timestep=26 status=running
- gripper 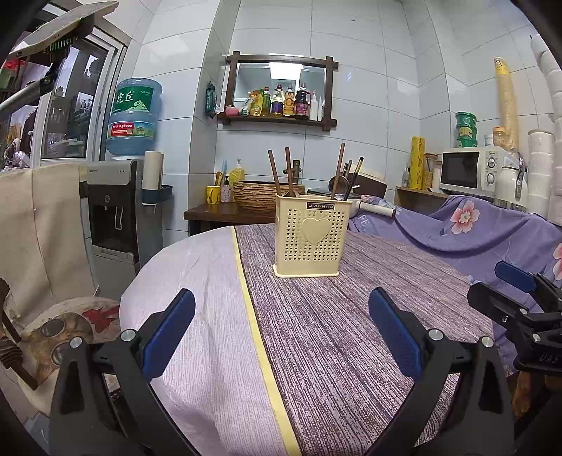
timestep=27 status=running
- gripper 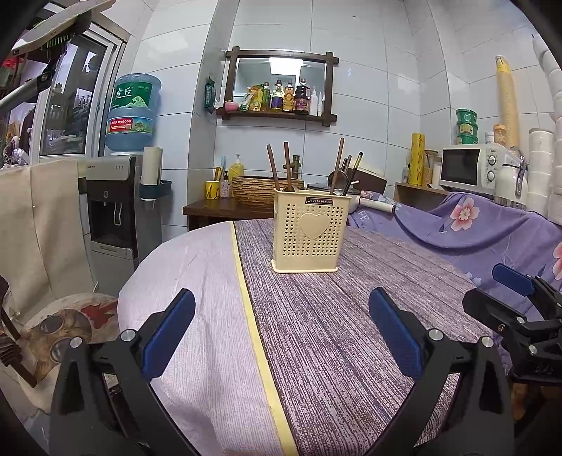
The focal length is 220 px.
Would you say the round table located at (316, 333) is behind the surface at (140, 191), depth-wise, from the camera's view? no
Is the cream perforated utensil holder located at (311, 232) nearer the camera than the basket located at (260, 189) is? yes
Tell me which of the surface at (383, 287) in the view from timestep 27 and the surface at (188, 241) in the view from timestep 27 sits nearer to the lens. the surface at (383, 287) in the view from timestep 27
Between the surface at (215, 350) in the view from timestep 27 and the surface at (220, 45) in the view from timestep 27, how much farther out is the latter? 78.7 cm
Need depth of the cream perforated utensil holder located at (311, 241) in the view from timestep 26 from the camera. 40.1 cm
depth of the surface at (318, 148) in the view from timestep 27 134.3 cm
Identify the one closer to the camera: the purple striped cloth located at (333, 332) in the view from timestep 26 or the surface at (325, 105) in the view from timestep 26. the purple striped cloth located at (333, 332) in the view from timestep 26
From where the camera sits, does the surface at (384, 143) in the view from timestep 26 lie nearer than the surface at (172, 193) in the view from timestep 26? no
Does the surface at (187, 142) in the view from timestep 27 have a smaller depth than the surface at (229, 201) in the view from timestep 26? yes
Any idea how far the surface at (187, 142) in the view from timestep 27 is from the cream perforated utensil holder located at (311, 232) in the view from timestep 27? 87.6 cm
